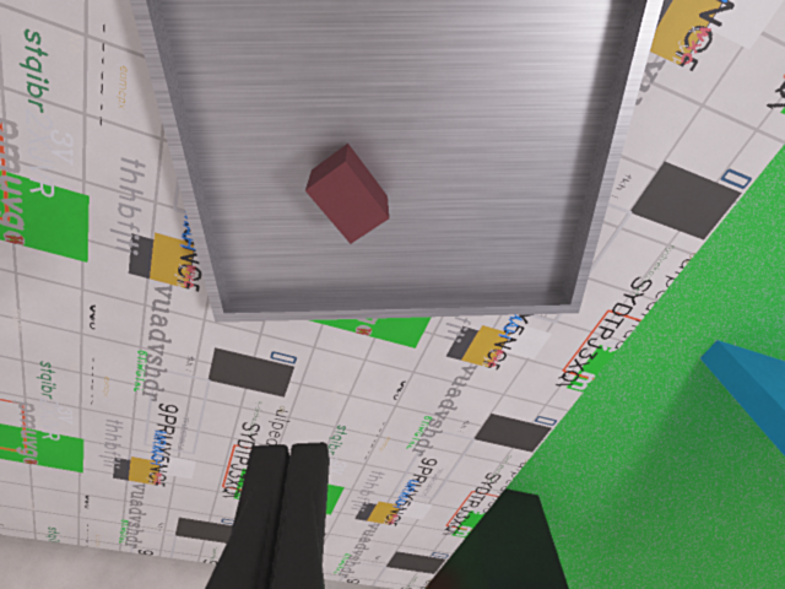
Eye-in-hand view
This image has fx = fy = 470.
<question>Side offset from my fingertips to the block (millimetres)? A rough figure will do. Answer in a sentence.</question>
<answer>The left/right displacement of the block relative to the tool tip is 12mm right.</answer>
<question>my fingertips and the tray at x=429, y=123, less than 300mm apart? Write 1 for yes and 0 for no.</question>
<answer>1</answer>
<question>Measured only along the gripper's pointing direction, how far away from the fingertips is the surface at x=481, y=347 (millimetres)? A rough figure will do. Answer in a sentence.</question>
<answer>The axial distance from the jaws to the surface at x=481, y=347 is 199mm.</answer>
